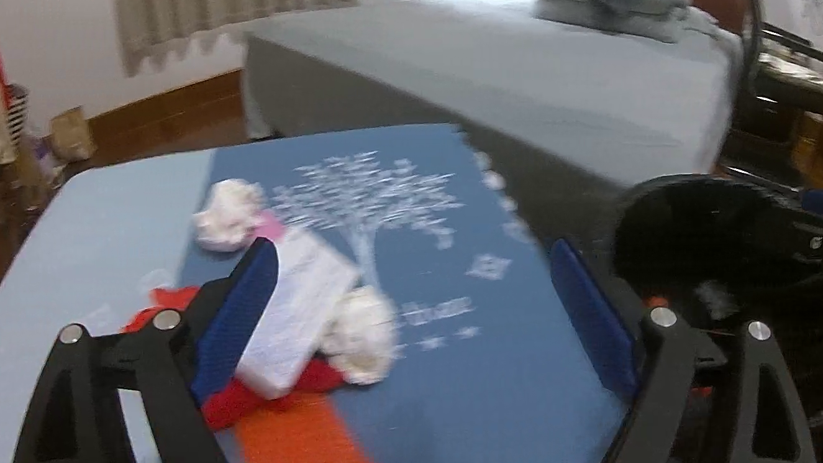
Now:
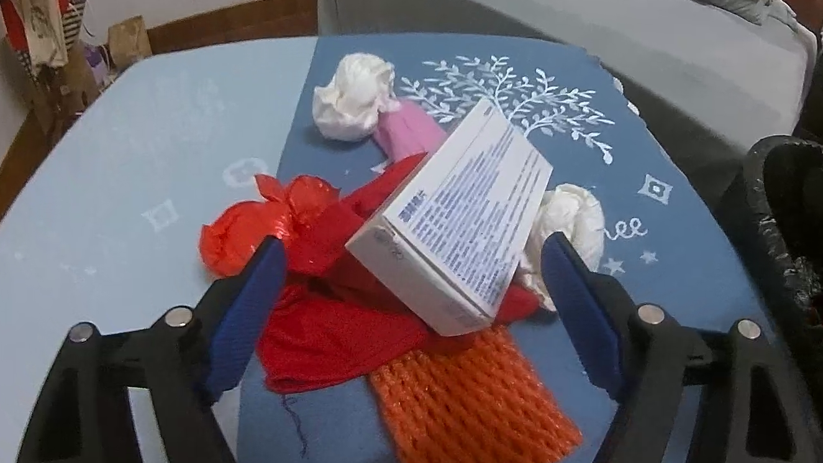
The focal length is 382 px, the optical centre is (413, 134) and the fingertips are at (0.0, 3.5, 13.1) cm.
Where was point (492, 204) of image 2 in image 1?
[290, 310]
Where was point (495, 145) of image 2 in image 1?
[297, 264]
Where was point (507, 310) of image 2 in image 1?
[318, 382]
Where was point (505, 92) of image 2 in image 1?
[363, 191]
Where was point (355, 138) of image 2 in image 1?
[232, 249]
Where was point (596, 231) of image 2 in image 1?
[377, 326]
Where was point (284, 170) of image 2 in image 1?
[180, 278]
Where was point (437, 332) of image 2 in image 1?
[264, 398]
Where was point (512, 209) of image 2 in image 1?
[307, 313]
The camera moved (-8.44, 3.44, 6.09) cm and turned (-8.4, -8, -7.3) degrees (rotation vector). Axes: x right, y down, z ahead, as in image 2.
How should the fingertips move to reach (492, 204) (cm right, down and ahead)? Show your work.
Match in image 1: (290, 310)
Lens distortion: too large to triangulate
Depth by eye ~ 15.0 cm
Right of the camera = (x - centre x) * depth / focal length = (492 - 413) * 15.0 / 382 = 3.1 cm
Down from the camera = (y - centre y) * depth / focal length = (204 - 134) * 15.0 / 382 = 2.7 cm
Offset = (right, down, depth) - fingertips = (3.1, 2.7, 15.0) - (0.0, 3.5, 13.1) = (3.1, -0.8, 1.9) cm
Between the fingers? no
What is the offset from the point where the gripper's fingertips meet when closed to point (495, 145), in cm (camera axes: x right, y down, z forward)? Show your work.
Match in image 1: (297, 264)
Lens distortion: too large to triangulate
Depth by eye ~ 17.1 cm
Right of the camera = (x - centre x) * depth / focal length = (495 - 413) * 17.1 / 382 = 3.7 cm
Down from the camera = (y - centre y) * depth / focal length = (145 - 134) * 17.1 / 382 = 0.5 cm
Offset = (right, down, depth) - fingertips = (3.7, 0.5, 17.1) - (0.0, 3.5, 13.1) = (3.7, -3.0, 4.0) cm
Between the fingers? no
